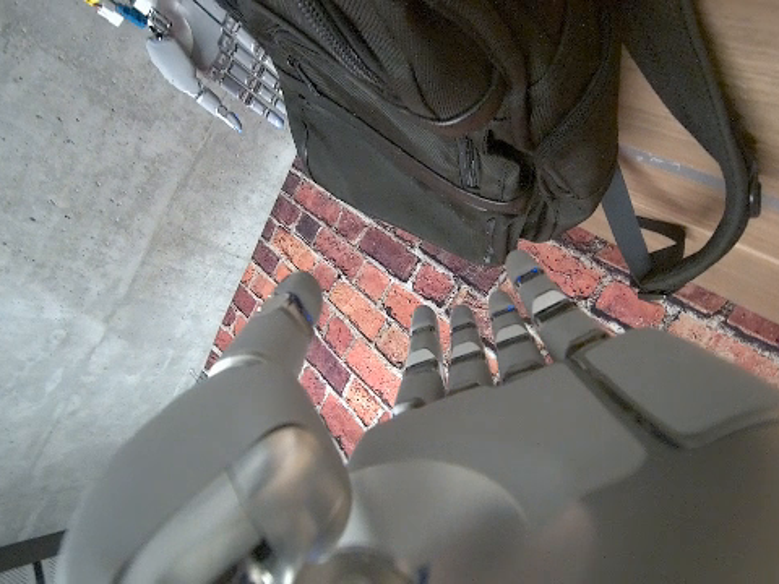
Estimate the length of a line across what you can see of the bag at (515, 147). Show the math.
Physical size ≈ 41.6 cm
Edges: (297, 147), (744, 147)
Size in the image = 744 - 297 = 447 px
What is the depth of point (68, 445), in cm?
108.4
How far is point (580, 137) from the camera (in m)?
0.215
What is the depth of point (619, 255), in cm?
57.9
